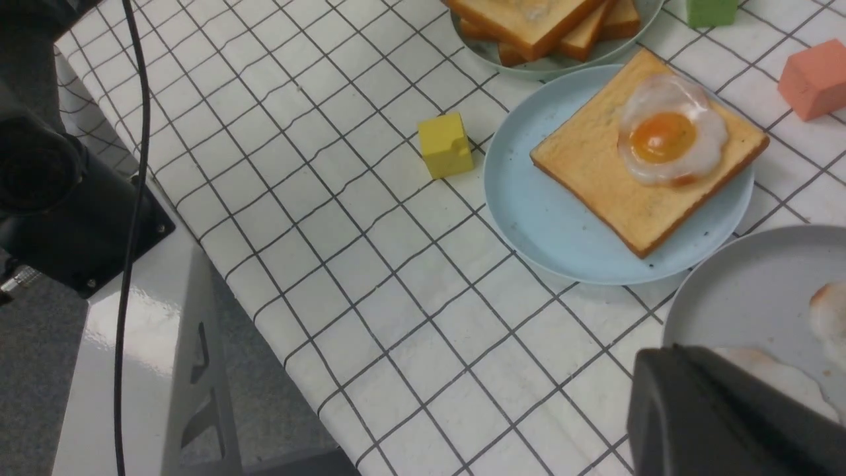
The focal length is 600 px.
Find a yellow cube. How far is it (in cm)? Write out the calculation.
Location: (447, 143)
Endpoints: (436, 117), (452, 175)
Size in the image = √((452 − 436)² + (175 − 117)²) = 60 px
Physical size ≈ 4.8 cm
Depth = focal length × physical size / size in the image = 600 × 4.8 / 60 = 48.0 cm
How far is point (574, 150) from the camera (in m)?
0.447
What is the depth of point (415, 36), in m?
0.568
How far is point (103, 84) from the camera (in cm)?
64.6
